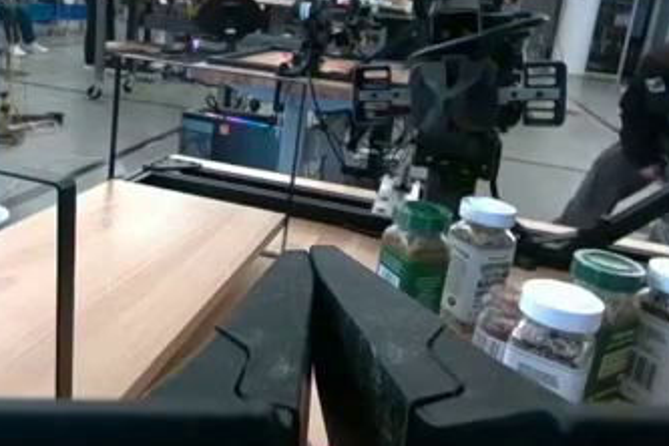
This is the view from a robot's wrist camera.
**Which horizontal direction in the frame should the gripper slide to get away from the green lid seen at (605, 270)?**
left

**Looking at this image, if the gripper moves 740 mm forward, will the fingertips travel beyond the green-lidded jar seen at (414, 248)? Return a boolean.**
true

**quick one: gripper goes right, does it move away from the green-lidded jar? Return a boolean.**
false

